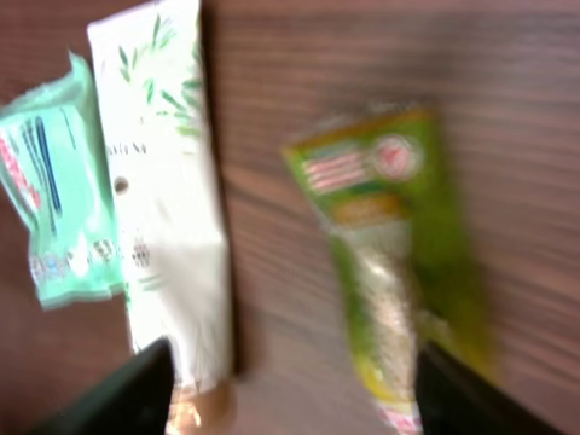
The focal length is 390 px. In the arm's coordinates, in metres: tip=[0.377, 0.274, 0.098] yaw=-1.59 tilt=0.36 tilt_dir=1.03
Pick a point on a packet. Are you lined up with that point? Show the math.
Packet: pixel (36, 133)
Spot straight below the gripper: (359, 236)
Offset right in the picture ≈ -0.166 m
Offset up in the picture ≈ 0.047 m
Picture right, in the arm's axes = (cos(yaw), sin(yaw)) = (cos(-1.59), sin(-1.59)) = (-0.019, -1.000)
Picture up, in the arm's axes = (-sin(yaw), cos(yaw)) = (1.000, -0.019)
Move = offset right × picture right + offset up × picture up = -0.166 × (-0.019, -1.000) + 0.047 × (1.000, -0.019) = (0.050, 0.165) m
Target = tip + move = (0.377, 0.274) + (0.050, 0.165) = (0.427, 0.439) m
Length of the move = √(0.050² + 0.165²) = 0.172 m
Lined up (within 0.02 m)? 0.172 ≥ 0.02, so no
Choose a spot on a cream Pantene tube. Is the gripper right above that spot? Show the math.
Cream Pantene tube: pixel (144, 40)
Spot straight below the gripper: (359, 236)
Offset right in the picture ≈ -0.101 m
Offset up in the picture ≈ 0.091 m
Picture right, in the arm's axes = (cos(yaw), sin(yaw)) = (cos(-1.59), sin(-1.59)) = (-0.019, -1.000)
Picture up, in the arm's axes = (-sin(yaw), cos(yaw)) = (1.000, -0.019)
Move = offset right × picture right + offset up × picture up = -0.101 × (-0.019, -1.000) + 0.091 × (1.000, -0.019) = (0.093, 0.099) m
Target = tip + move = (0.377, 0.274) + (0.093, 0.099) = (0.470, 0.373) m
Length of the move = √(0.093² + 0.099²) = 0.136 m
Lined up (within 0.02 m)? 0.136 ≥ 0.02, so no
